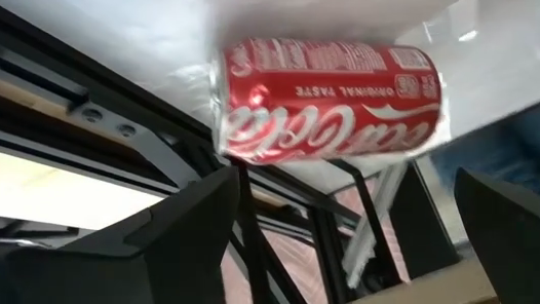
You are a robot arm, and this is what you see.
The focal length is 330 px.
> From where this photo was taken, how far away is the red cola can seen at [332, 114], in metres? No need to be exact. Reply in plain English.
From the lens, the red cola can seen at [332, 114] is about 0.16 m away.
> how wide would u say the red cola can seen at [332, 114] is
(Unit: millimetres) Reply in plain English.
To fit around the red cola can seen at [332, 114], the fingers should spread 61 mm.
